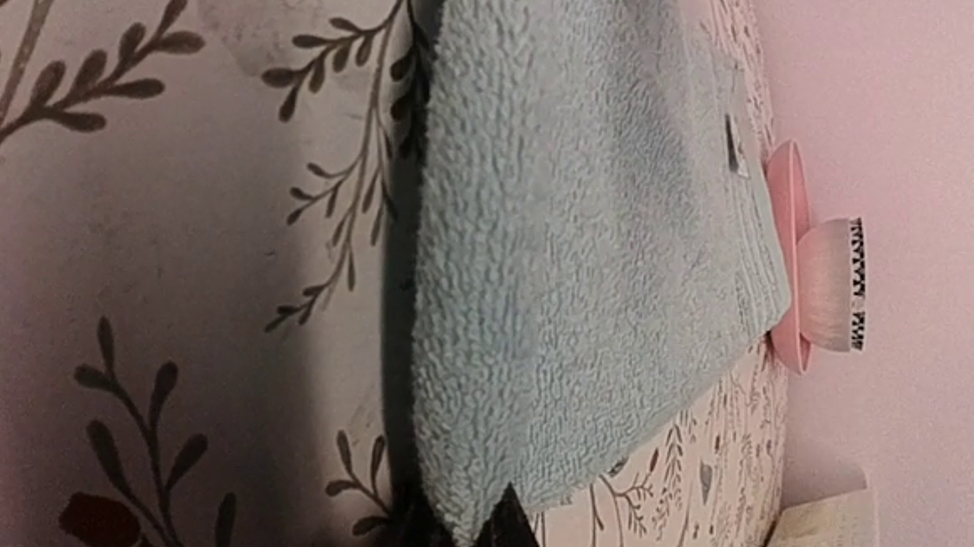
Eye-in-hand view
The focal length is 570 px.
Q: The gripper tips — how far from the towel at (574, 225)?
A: The towel at (574, 225) lies roughly 65 mm from the fingertips.
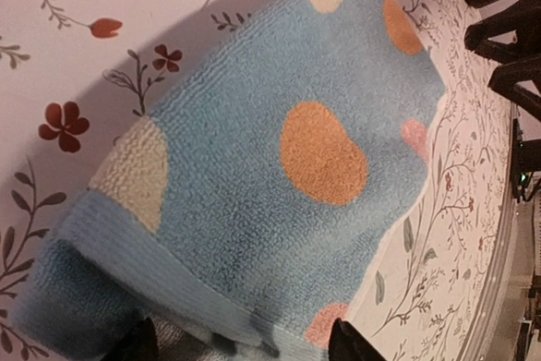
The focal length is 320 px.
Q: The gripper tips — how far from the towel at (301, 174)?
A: The towel at (301, 174) lies roughly 61 mm from the fingertips.
